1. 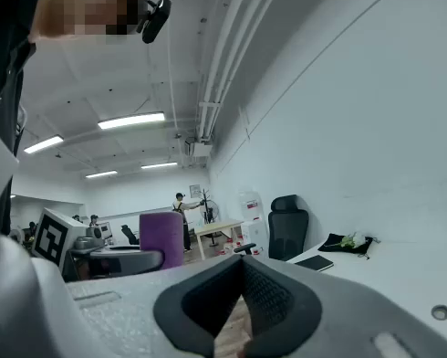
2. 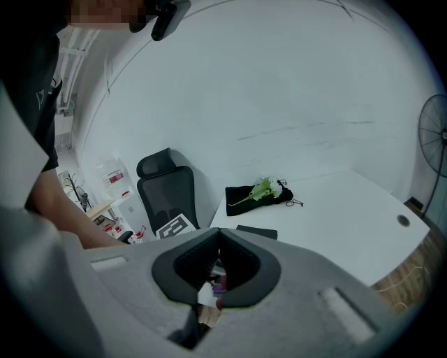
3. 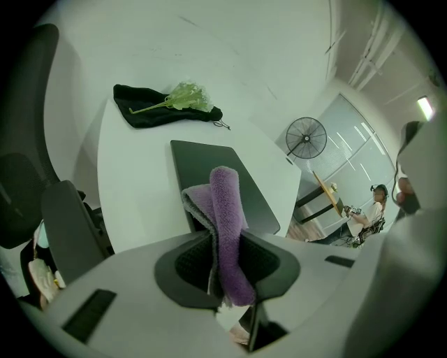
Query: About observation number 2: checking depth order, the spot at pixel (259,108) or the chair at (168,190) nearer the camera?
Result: the spot at pixel (259,108)
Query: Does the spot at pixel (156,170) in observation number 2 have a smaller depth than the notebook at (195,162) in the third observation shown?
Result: no
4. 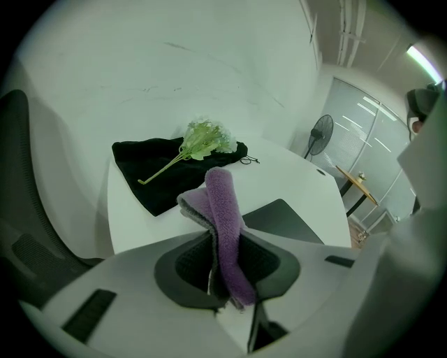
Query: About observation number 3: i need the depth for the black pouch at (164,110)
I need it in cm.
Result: about 24 cm
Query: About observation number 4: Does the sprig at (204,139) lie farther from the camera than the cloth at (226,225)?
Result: yes
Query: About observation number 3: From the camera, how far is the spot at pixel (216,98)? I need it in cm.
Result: about 50 cm
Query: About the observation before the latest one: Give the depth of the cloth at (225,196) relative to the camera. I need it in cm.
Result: about 9 cm
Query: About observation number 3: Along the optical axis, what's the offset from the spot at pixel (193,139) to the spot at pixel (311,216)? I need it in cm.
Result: about 147 cm
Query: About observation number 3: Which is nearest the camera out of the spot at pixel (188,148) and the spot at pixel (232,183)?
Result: the spot at pixel (232,183)
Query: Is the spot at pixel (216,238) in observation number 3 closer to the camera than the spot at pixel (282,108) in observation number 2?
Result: yes
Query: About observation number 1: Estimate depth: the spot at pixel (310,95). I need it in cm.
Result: about 89 cm
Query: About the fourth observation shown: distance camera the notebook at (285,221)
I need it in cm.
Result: about 16 cm
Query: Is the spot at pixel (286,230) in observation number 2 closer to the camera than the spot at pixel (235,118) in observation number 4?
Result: yes
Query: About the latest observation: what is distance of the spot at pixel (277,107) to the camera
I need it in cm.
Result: about 72 cm
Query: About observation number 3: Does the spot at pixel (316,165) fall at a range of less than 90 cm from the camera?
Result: no
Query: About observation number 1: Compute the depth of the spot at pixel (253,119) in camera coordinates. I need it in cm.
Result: about 187 cm
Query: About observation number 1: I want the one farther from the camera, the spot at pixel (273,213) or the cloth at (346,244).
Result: the spot at pixel (273,213)
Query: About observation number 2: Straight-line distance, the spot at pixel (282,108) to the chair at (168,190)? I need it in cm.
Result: about 88 cm
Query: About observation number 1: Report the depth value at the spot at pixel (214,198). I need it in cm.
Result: about 502 cm
